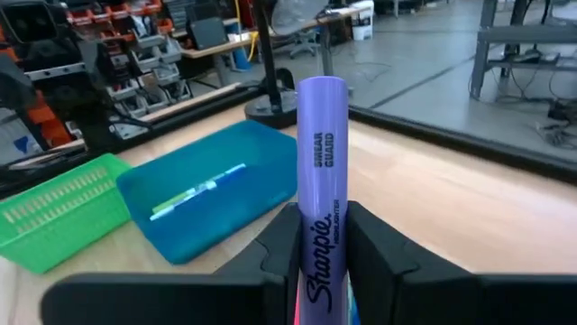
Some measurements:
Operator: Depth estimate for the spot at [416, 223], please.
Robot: 288 mm
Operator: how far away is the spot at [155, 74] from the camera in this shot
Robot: 1928 mm
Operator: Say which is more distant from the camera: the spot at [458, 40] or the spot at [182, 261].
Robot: The spot at [458, 40]
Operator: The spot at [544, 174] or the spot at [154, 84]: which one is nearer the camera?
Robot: The spot at [544, 174]
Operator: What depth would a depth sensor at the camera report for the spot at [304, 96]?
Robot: 94 mm
